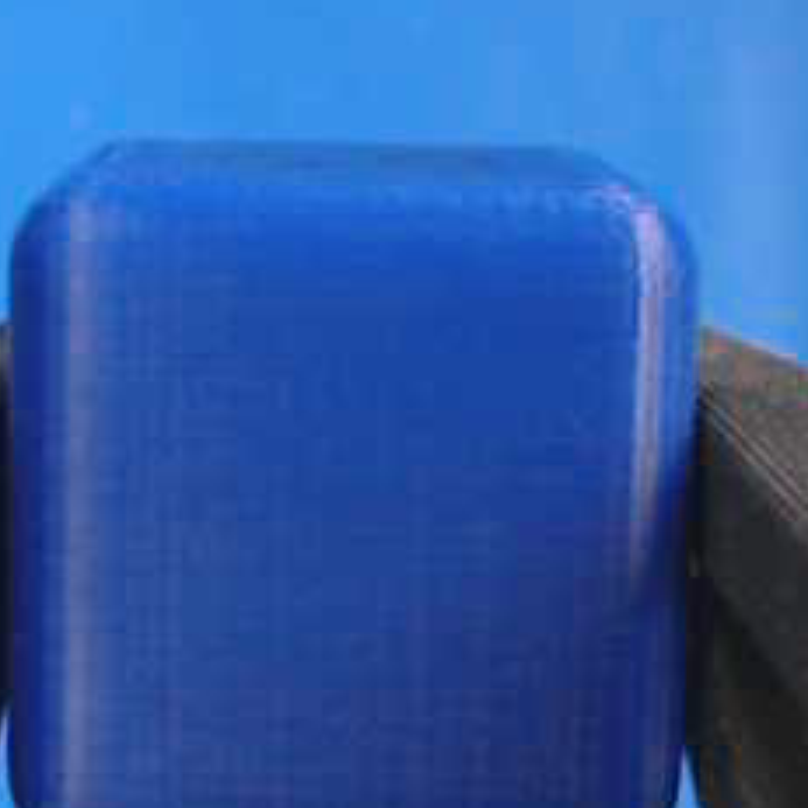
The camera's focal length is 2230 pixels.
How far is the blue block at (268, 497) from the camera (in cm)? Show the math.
Physical size ≈ 4.0 cm
Opposite edges: (10, 496), (682, 501)
Apparent size = √((682 - 10)² + (501 - 496)²) = 672 px
Depth = focal length × physical size / apparent size = 2230 × 4.0 / 672 = 13.3 cm
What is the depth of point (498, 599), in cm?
13.3
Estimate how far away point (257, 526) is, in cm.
13.3
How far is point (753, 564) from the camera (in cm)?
12.9
